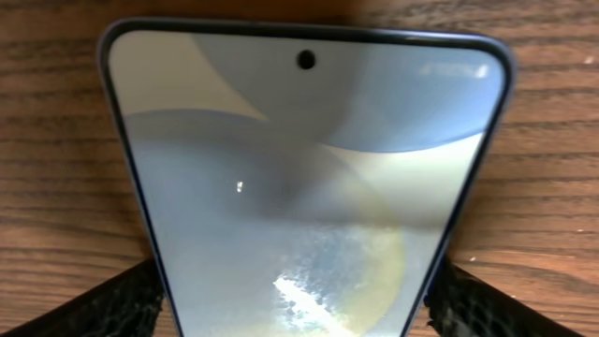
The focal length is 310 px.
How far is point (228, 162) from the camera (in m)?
0.069
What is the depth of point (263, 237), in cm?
7.9
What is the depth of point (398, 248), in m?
0.081
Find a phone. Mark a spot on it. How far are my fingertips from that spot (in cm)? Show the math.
Where the fingertips would meet: at (297, 276), depth ≈ 9.5 cm
Phone: at (306, 130), depth ≈ 6.5 cm
Ahead = object depth - fingertip depth = 6.5 - 9.5 = -3.0 cm
Right of the fingertips ≈ 0.2 cm
Down from the fingertips ≈ -4.2 cm
Total distance = √(ahead² + right² + down²) = √((-3.0)² + 0.2² + (-4.2)²) = 5.2 cm
